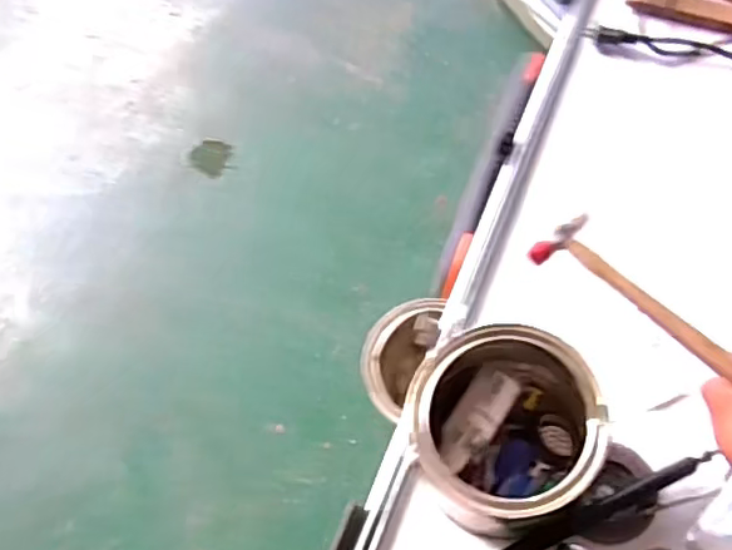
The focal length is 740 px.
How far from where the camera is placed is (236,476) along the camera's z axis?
142.1 cm

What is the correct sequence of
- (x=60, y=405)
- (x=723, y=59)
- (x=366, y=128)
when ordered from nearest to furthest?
(x=723, y=59)
(x=60, y=405)
(x=366, y=128)

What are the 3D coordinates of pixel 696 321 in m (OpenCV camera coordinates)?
(0.353, 0.050, 0.784)

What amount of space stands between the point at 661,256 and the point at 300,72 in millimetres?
1132

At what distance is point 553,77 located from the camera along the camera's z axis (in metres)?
0.920

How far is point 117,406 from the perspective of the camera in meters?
1.491

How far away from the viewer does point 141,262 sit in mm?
1613

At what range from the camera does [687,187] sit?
853 millimetres

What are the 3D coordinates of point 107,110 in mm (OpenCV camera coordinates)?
(-598, -376, 1768)

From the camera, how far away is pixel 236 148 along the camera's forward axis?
1.701 m

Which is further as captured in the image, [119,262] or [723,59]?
[119,262]

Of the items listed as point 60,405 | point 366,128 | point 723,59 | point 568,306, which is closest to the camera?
point 568,306

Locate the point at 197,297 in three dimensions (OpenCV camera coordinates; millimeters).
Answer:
(-354, 49, 1567)

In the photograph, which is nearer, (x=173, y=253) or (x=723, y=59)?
(x=723, y=59)

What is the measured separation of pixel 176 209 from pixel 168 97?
30.6cm

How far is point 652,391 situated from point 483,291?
0.659 ft

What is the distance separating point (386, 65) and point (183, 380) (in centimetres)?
84.6

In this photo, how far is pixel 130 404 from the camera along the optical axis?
4.894 ft

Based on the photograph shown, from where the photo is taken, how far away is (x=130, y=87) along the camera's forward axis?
180.3 cm

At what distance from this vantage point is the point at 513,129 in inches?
35.23

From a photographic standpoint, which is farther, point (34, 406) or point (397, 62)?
point (397, 62)

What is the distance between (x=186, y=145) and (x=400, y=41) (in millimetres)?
549

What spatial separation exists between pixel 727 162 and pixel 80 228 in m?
1.304
